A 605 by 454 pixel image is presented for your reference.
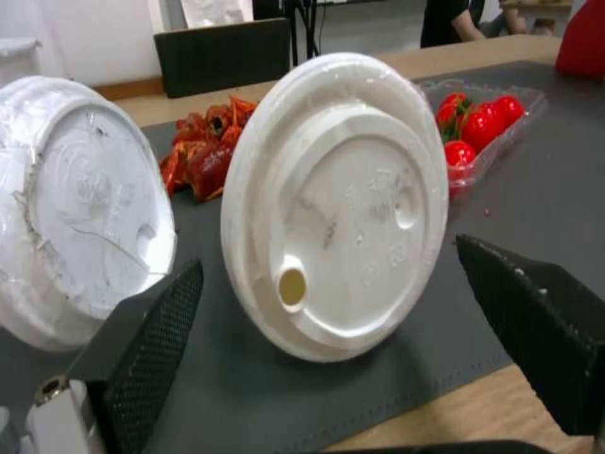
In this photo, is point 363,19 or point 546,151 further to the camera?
point 363,19

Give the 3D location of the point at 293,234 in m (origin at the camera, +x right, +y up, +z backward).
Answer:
(-0.002, -0.001, -0.103)

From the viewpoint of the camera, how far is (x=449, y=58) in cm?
60.6

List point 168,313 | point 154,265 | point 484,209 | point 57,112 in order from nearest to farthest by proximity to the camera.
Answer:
point 168,313 < point 57,112 < point 154,265 < point 484,209

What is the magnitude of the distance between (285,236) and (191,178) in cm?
16.3

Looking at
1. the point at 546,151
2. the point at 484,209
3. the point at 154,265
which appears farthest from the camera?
the point at 546,151

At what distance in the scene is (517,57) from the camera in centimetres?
57.1

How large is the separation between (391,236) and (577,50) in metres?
0.522

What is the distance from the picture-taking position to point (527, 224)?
0.195 metres

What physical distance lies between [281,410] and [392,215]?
0.072 m

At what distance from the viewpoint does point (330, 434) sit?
0.114 m

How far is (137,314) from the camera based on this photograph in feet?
0.278

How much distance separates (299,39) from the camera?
2.195m

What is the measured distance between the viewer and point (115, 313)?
0.087 metres

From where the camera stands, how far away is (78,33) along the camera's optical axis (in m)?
0.523

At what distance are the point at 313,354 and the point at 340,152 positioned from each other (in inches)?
2.32

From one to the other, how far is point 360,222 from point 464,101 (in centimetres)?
21.0

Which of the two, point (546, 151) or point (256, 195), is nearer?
point (256, 195)

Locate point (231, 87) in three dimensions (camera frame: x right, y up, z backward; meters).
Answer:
(-0.126, 0.193, -0.554)

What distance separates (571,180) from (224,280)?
0.856ft

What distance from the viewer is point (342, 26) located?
261.0cm

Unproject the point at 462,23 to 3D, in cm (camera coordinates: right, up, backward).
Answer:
(91.5, 87.7, -170.7)

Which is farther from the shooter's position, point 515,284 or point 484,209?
point 484,209
